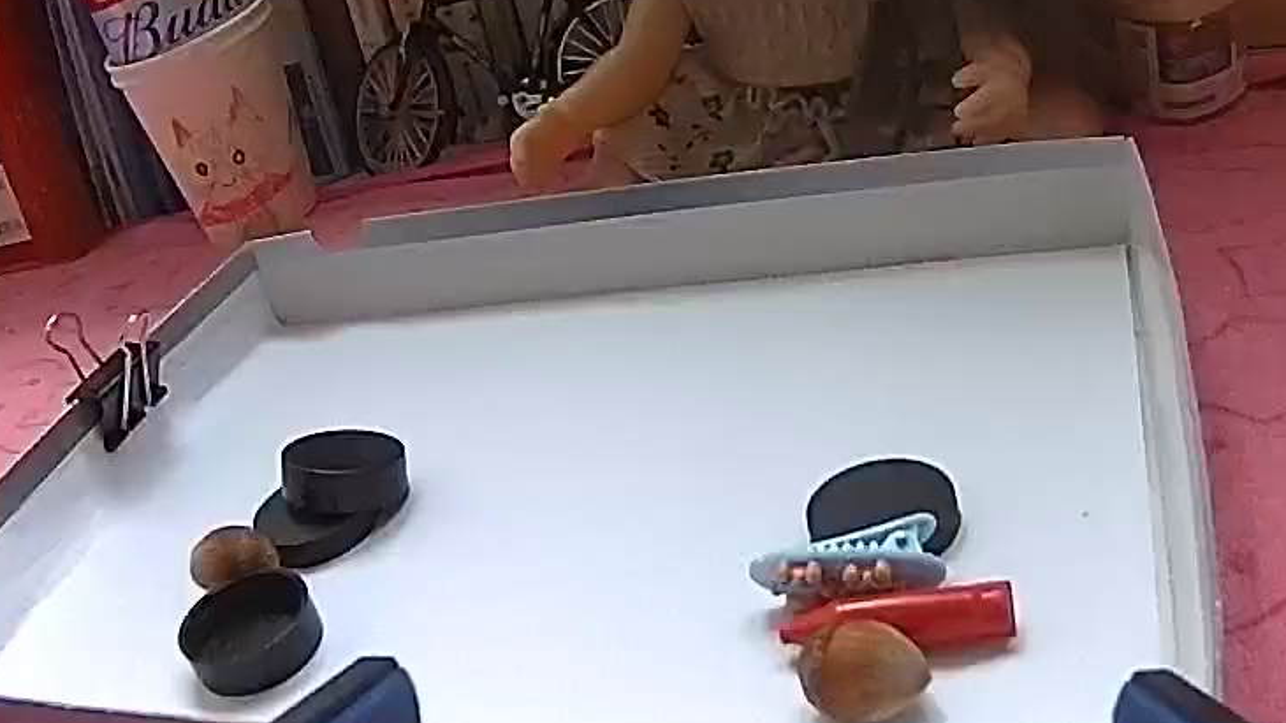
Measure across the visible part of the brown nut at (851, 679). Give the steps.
Physical size ≈ 2.2 cm
Endpoints: (812, 699), (917, 646)
Size in pixels = sqrt((917 - 812)^2 + (699 - 646)^2) = 118 px
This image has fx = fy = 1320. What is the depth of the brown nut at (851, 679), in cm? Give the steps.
Distance = focal length * physical size / size in pixels = 1320 * 2.2 / 118 = 24.6 cm
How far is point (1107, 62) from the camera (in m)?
0.431
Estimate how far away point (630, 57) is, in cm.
46.9
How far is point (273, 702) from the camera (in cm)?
27.3
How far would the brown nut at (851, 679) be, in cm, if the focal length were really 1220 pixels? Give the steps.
Distance = focal length * physical size / size in pixels = 1220 * 2.2 / 118 = 22.7 cm
